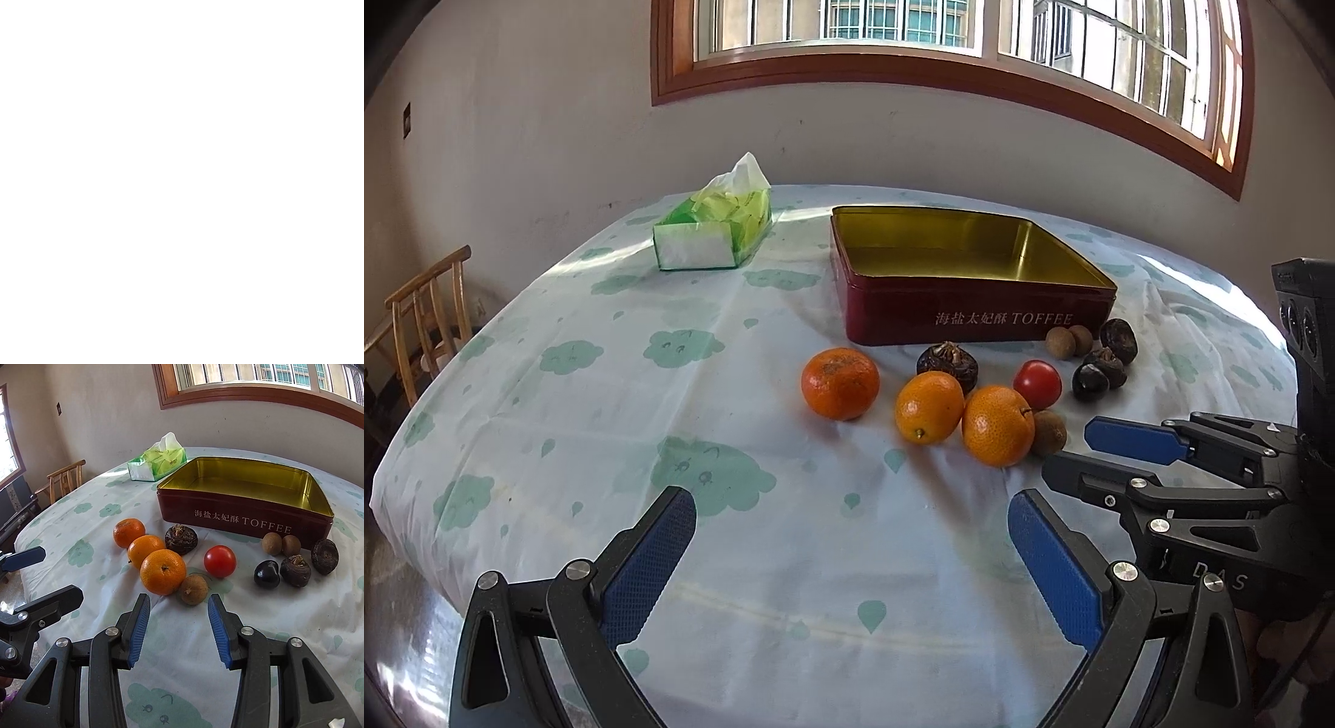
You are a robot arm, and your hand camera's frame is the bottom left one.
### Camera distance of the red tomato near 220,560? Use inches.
6.0 inches

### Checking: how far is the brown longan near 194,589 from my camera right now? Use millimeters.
138 millimeters

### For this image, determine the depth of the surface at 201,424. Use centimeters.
67.8 centimeters

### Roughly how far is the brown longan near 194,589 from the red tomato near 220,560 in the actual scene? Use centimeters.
3.6 centimeters

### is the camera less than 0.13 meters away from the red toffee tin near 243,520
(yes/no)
No

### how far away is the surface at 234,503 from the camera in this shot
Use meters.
0.186 meters

